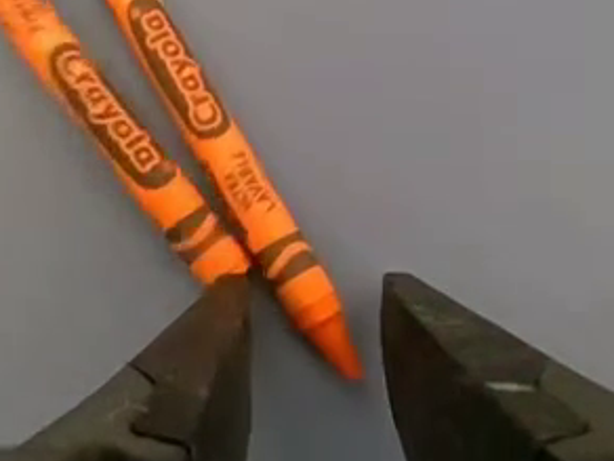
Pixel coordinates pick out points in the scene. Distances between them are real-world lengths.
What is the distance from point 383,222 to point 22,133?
0.208 ft

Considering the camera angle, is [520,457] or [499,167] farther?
[499,167]

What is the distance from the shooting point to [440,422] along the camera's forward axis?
0.083 meters

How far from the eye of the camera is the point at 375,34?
122 mm

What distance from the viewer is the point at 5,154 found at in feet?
0.372

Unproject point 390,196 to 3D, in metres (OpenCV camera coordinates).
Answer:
(0.014, -0.006, 0.116)

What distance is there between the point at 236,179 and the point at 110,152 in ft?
0.067

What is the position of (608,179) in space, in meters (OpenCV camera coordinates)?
(0.050, -0.009, 0.119)

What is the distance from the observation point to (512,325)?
113 mm

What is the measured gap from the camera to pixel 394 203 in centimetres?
11.6

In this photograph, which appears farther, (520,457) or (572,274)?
(572,274)

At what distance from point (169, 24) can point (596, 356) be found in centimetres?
8.7

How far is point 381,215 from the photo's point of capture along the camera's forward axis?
4.54 inches

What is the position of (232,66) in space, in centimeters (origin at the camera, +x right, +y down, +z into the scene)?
(-1.3, -2.9, 11.9)

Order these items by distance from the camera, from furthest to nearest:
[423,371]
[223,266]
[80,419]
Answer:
[223,266], [423,371], [80,419]

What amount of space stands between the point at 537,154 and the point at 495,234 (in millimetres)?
16

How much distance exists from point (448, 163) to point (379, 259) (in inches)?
0.81

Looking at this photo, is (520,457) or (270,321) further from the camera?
(270,321)

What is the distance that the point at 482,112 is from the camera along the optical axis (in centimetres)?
12.0

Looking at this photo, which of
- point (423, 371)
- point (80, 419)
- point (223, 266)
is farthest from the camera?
point (223, 266)

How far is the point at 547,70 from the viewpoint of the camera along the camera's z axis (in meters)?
0.122

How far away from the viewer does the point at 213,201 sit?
0.116 metres

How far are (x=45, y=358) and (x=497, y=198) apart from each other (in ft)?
0.257
